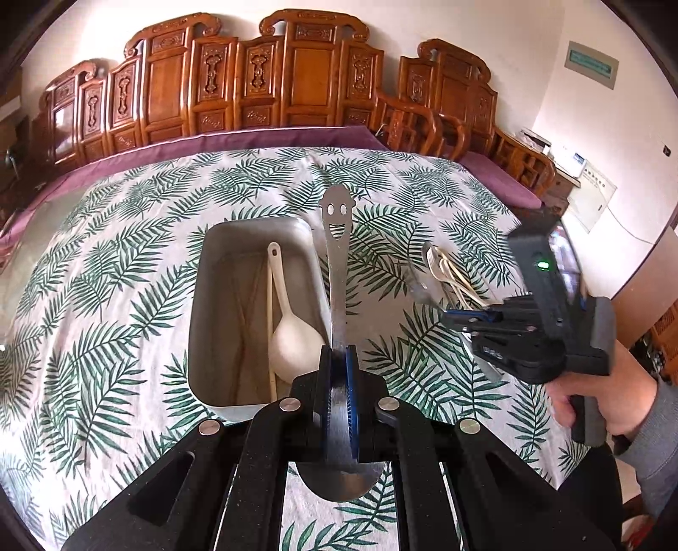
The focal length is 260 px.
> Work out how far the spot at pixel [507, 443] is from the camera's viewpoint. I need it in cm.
20.2 cm
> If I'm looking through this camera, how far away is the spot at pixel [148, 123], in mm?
809 mm
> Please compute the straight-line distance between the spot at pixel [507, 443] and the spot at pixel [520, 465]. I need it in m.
0.238 m
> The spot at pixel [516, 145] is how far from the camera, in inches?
42.3 in
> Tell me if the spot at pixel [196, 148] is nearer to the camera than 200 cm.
Yes
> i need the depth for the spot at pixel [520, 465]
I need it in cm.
4.5 cm
